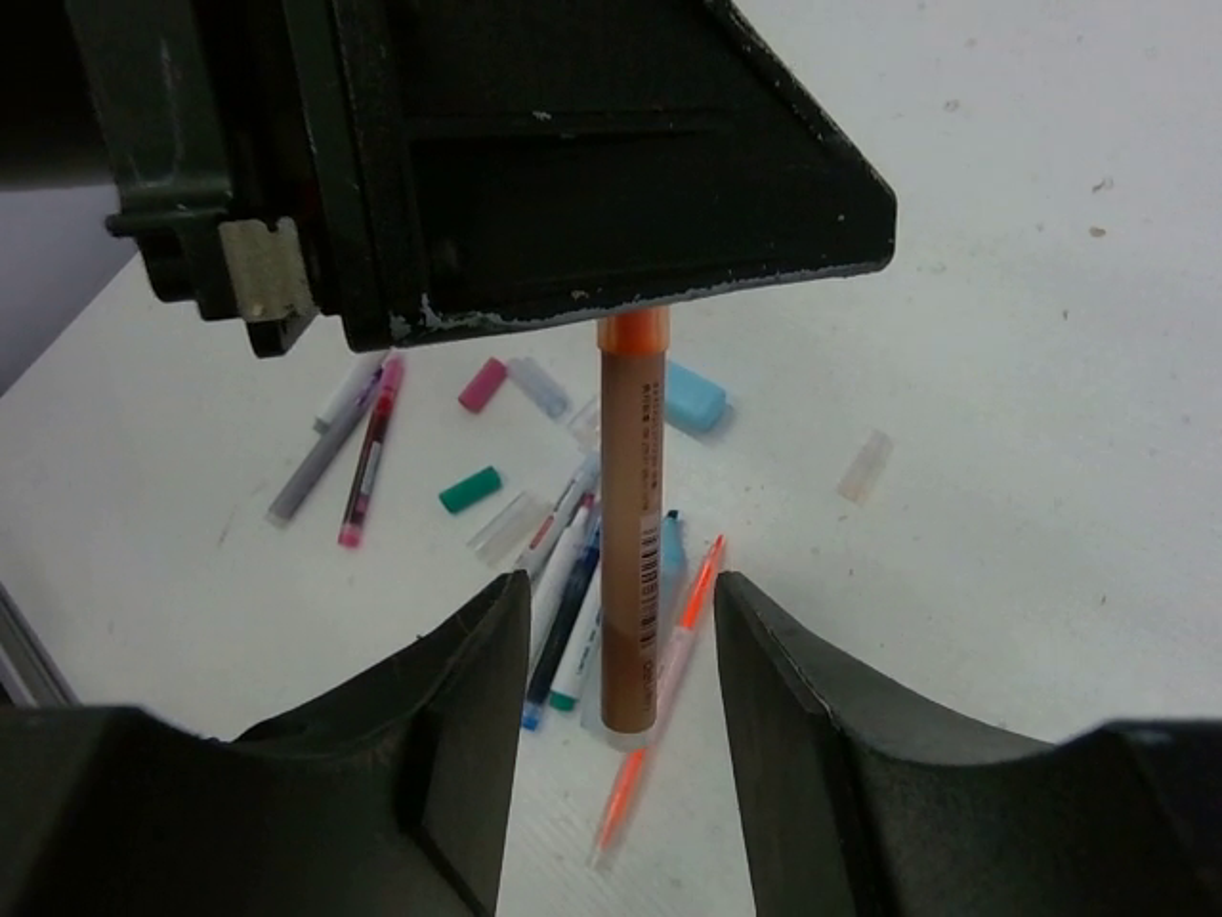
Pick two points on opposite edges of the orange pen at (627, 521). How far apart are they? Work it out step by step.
Actual span ≈ 1.0 cm
Edges: (602, 521), (659, 521)
Span in the image = 659 - 602 = 57 px
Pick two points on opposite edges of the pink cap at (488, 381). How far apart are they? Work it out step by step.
Actual span ≈ 3.1 cm
Edges: (465, 408), (503, 365)
Span in the image = √((503 - 465)² + (408 - 365)²) = 57 px
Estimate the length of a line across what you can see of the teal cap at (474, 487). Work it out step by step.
Actual span ≈ 3.2 cm
Edges: (445, 505), (499, 473)
Span in the image = √((499 - 445)² + (505 - 473)²) = 63 px
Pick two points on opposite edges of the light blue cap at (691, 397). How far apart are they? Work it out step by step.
Actual span ≈ 2.6 cm
Edges: (678, 426), (702, 376)
Span in the image = √((702 - 678)² + (426 - 376)²) = 55 px
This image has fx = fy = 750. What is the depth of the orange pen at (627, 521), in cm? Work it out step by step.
Distance from the camera = focal length · actual span / span in the image = 750 · 1.0 / 57 = 13.2 cm
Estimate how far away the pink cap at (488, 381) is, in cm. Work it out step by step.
Distance from the camera = focal length · actual span / span in the image = 750 · 3.1 / 57 = 40.8 cm
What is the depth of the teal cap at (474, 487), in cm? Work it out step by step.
Distance from the camera = focal length · actual span / span in the image = 750 · 3.2 / 63 = 38.1 cm
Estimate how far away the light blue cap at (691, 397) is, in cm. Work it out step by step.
Distance from the camera = focal length · actual span / span in the image = 750 · 2.6 / 55 = 35.5 cm
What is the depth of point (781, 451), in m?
0.35
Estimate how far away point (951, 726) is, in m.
0.07
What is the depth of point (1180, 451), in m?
0.30
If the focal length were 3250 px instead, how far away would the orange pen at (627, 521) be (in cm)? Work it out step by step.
Distance from the camera = focal length · actual span / span in the image = 3250 · 1.0 / 57 = 57.0 cm
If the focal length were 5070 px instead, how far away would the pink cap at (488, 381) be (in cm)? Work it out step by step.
Distance from the camera = focal length · actual span / span in the image = 5070 · 3.1 / 57 = 275.7 cm
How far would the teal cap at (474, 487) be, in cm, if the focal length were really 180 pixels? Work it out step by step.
Distance from the camera = focal length · actual span / span in the image = 180 · 3.2 / 63 = 9.1 cm
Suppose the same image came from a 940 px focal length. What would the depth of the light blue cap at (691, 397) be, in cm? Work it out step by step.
Distance from the camera = focal length · actual span / span in the image = 940 · 2.6 / 55 = 44.4 cm
